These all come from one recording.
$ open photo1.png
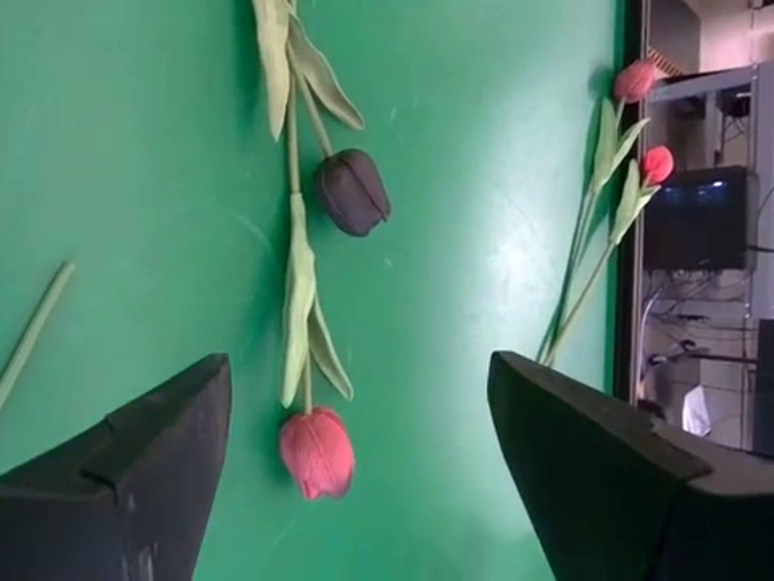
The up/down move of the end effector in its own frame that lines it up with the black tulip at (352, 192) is 0.4cm up.
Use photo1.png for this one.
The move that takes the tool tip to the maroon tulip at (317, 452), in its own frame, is 1.1cm left, 11.9cm down and 12.6cm forward.
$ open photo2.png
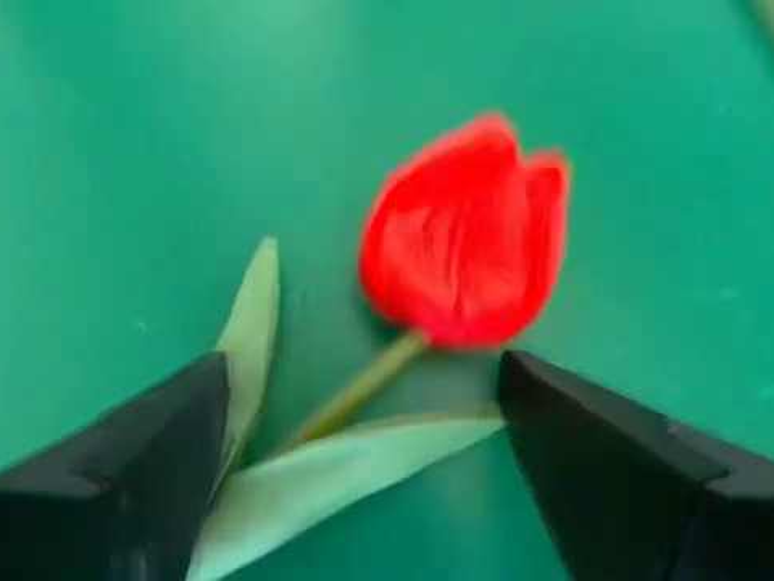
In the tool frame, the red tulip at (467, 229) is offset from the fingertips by 2.1cm right, 2.8cm up and 1.2cm forward.
